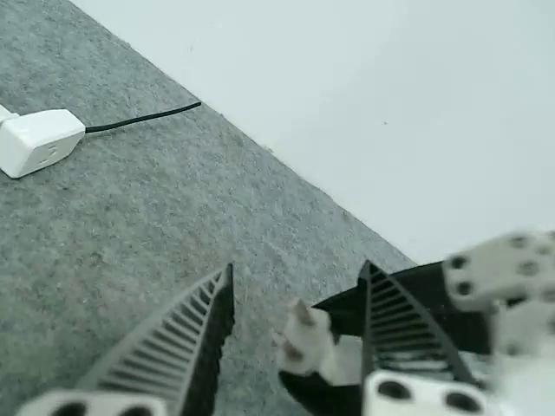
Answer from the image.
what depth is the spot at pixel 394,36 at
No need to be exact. about 36 centimetres
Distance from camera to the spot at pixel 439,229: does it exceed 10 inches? yes
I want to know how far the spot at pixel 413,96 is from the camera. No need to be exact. about 39 centimetres
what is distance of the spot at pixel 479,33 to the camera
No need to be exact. about 35 centimetres
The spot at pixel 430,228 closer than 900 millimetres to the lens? yes
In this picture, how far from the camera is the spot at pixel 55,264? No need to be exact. about 17 centimetres
